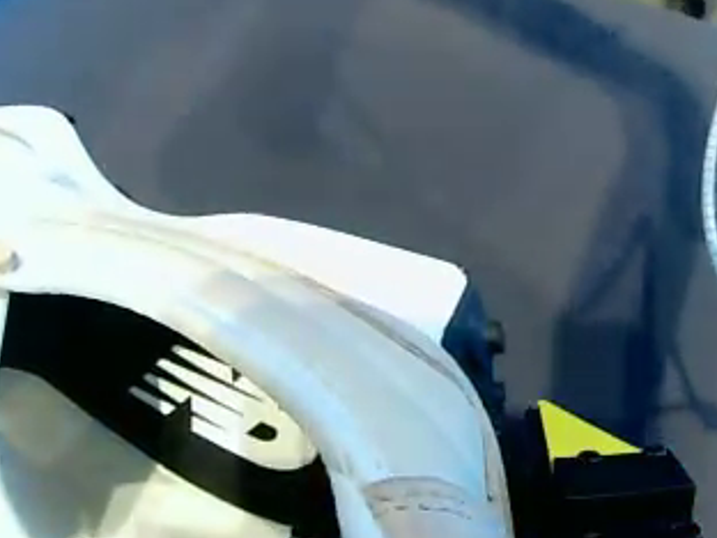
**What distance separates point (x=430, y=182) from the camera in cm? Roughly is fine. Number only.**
42

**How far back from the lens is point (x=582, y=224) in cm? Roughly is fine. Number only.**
39

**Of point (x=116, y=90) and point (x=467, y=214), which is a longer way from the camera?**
point (x=116, y=90)

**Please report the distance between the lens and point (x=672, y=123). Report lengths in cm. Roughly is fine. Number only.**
41

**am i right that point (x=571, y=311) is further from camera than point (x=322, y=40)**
No.

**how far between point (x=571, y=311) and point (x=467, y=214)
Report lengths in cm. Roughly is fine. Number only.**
12

